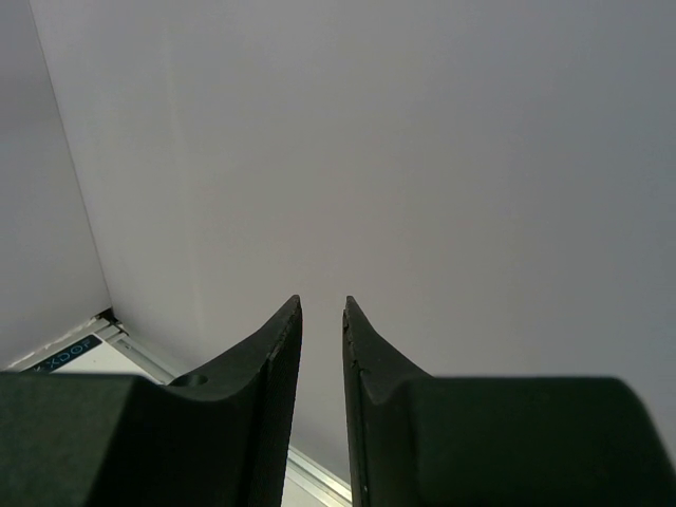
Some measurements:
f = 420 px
true distance the surface at (581, 40) to the surface at (94, 29) (mm):
475
straight-line distance the surface at (146, 201) to the surface at (271, 29) (mm):
301
distance camera to the surface at (271, 29) (mm):
321
the surface at (146, 201)/the surface at (124, 72) farther from lens:
surface at (146, 201)
nearest to cam (the surface at (94, 29)|the surface at (581, 40)):
surface at (581, 40)
